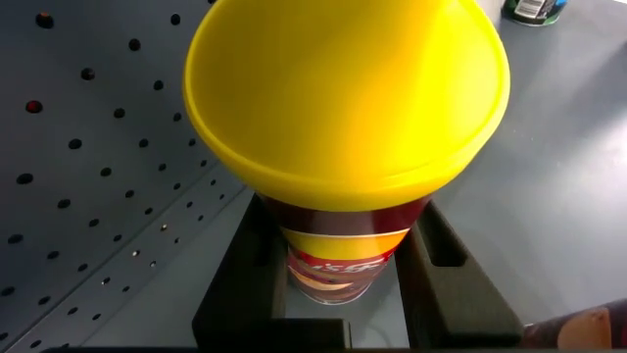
Euclidean distance the surface at (541,200) to the surface at (172,71)	29.0 cm
3D distance between the surface at (78,174) and the surface at (204,38)	16.7 cm
larger camera distance the surface at (476,319) or the surface at (78,174)	the surface at (78,174)
estimated depth of the surface at (69,313)	21.8 cm
farther from camera (the surface at (172,71) vs the surface at (541,200))	the surface at (541,200)
how much farther the surface at (167,93) is than the surface at (204,38)	14.1 cm
spatial distance the surface at (69,313) to the surface at (167,93)	16.2 cm
